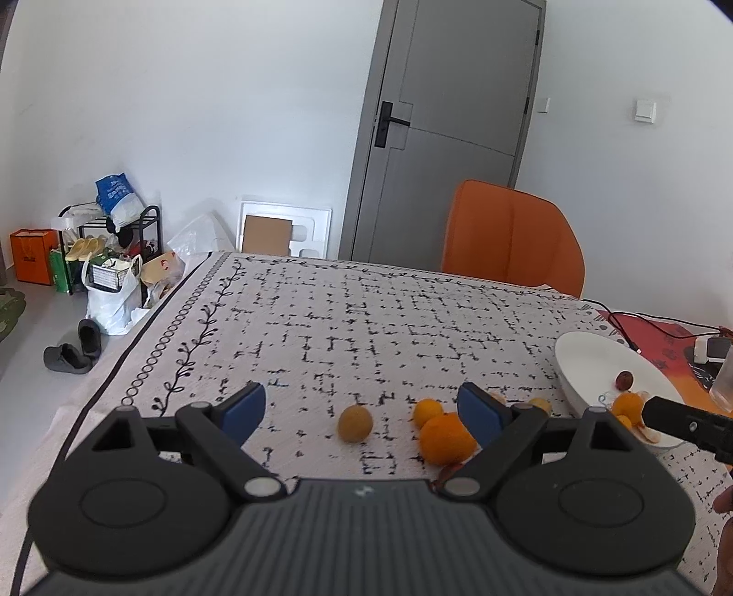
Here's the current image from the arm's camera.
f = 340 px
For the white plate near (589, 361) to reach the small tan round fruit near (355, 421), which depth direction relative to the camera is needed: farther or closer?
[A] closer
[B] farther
[A]
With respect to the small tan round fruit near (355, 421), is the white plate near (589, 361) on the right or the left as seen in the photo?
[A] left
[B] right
[B]
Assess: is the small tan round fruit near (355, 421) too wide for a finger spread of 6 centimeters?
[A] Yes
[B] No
[B]
